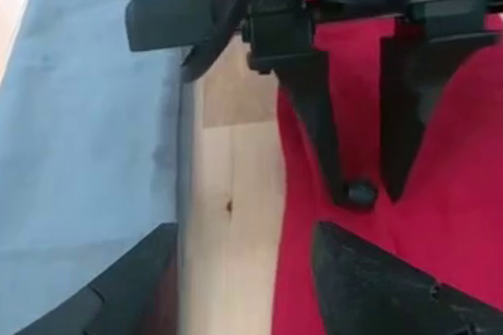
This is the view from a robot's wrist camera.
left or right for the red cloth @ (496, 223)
right
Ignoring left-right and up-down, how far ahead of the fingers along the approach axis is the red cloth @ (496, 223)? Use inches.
3.2
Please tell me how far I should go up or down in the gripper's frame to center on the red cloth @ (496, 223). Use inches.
down by 1.6
